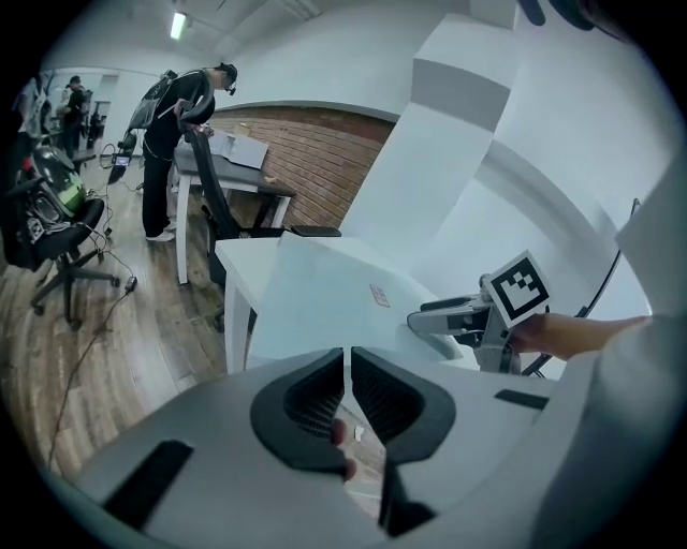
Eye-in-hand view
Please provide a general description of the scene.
The photo shows an indoor workspace with a wooden-look floor, tables and office chairs, seen through a wide-angle lens. A person in dark clothing stands leaning over a table, and other people are visible in the background at the left. Dark gripper jaws are in the foreground, and a hand-held device is visible at the right.

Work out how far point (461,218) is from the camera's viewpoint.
67.9 centimeters

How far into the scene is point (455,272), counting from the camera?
73.5 centimeters

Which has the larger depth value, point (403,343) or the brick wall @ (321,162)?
the brick wall @ (321,162)

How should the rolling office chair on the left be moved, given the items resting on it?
It should be rolled slowly and steadily, keeping its wheels clear of the cable on the floor.

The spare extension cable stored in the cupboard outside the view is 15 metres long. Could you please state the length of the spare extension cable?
The spare extension cable is 15 metres long.

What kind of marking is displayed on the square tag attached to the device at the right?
A black and white fiducial pattern.

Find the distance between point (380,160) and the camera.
64.8 centimeters

